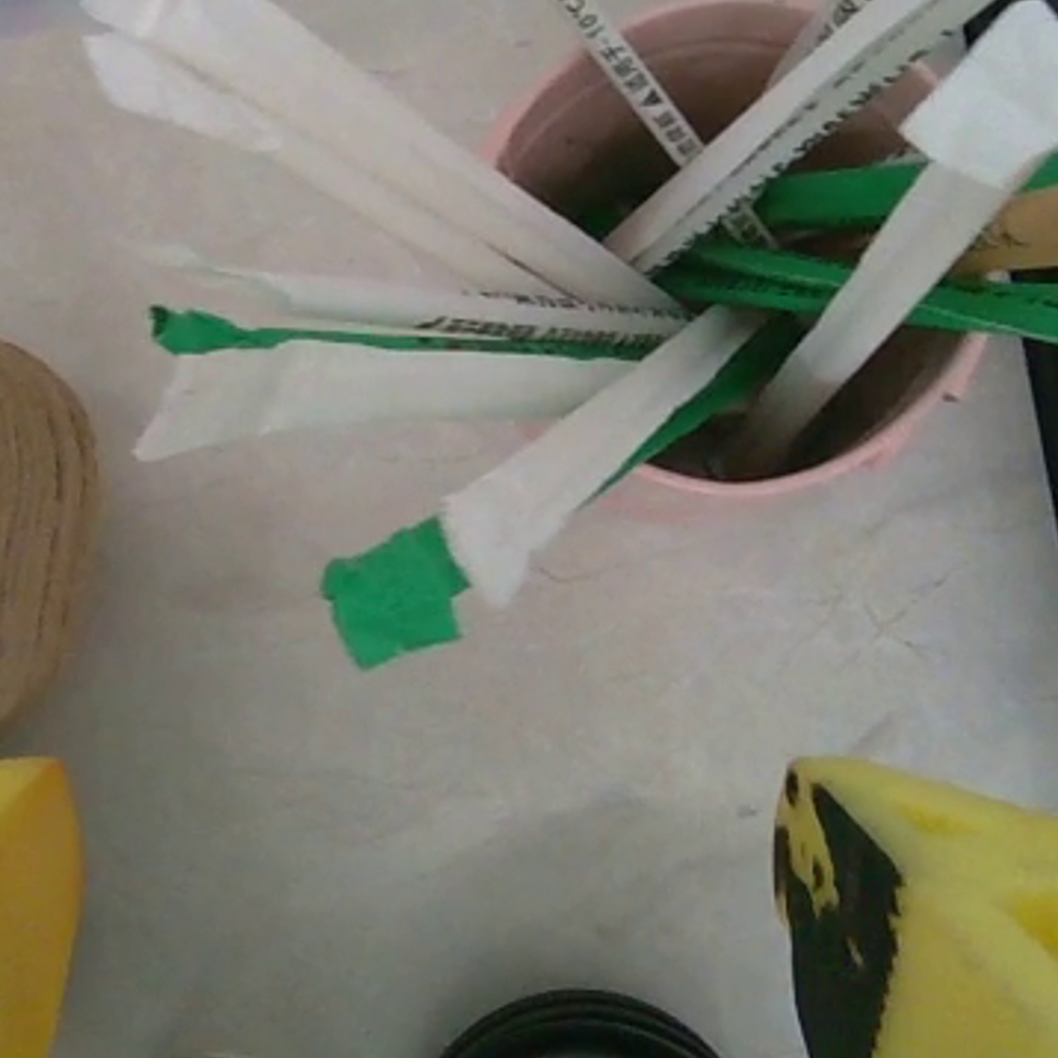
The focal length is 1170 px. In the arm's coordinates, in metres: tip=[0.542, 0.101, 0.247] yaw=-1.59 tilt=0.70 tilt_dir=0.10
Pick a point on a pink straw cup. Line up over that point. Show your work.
Pink straw cup: pixel (752, 229)
Spot straight below the gripper: (507, 704)
Offset right in the picture ≈ 0.057 m
Offset up in the picture ≈ 0.101 m
Picture right, in the arm's axes = (cos(yaw), sin(yaw)) = (cos(-1.59), sin(-1.59)) = (-0.019, -1.000)
Picture up, in the arm's axes = (-sin(yaw), cos(yaw)) = (1.000, -0.019)
Move = offset right × picture right + offset up × picture up = 0.057 × (-0.019, -1.000) + 0.101 × (1.000, -0.019) = (0.100, -0.059) m
Goal = tip + move = (0.542, 0.101) + (0.100, -0.059) = (0.642, 0.042) m
Length of the move = √(0.100² + (-0.059)²) = 0.116 m
Lined up before the move (within 0.02 m)? 0.116 ≥ 0.02, so no
